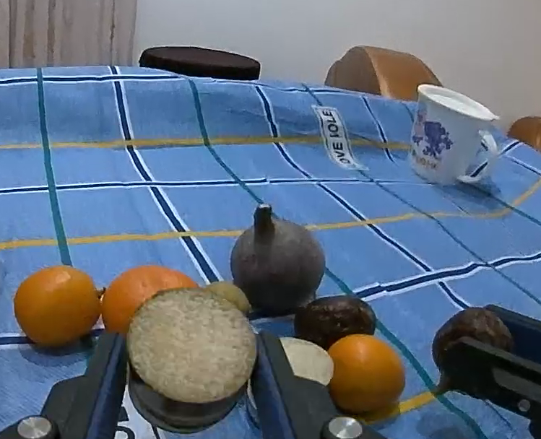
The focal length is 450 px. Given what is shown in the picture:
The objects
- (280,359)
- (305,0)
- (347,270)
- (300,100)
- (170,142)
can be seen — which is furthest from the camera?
(305,0)

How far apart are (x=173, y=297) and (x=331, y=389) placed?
0.098 m

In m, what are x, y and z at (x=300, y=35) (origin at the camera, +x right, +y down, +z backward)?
(0.209, -1.085, -2.488)

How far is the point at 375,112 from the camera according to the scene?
548mm

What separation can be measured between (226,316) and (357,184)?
338 millimetres

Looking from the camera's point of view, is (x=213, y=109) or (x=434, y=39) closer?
(x=213, y=109)

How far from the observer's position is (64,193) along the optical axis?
0.988 ft

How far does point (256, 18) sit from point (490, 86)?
1.534 meters

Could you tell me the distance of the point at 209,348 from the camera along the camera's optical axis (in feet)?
0.351

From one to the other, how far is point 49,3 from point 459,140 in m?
1.707

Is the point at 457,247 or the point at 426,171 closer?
the point at 457,247

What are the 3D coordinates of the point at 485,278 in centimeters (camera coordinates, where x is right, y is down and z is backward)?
(17.0, 4.4, -31.6)

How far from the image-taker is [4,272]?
0.210 meters

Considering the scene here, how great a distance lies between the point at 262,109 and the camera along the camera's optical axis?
0.466 meters

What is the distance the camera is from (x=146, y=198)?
319mm

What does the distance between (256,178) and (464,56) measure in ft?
8.511

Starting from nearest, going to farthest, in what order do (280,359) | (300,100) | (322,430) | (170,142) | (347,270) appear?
(322,430) → (280,359) → (347,270) → (170,142) → (300,100)

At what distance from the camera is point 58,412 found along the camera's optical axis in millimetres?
77

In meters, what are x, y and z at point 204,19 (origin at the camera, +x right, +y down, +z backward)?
(-0.352, -1.200, -2.446)

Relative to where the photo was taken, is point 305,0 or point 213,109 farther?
point 305,0

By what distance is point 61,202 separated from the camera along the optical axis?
28.8 cm

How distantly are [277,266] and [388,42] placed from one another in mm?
2587

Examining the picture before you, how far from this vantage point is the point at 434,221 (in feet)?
1.274
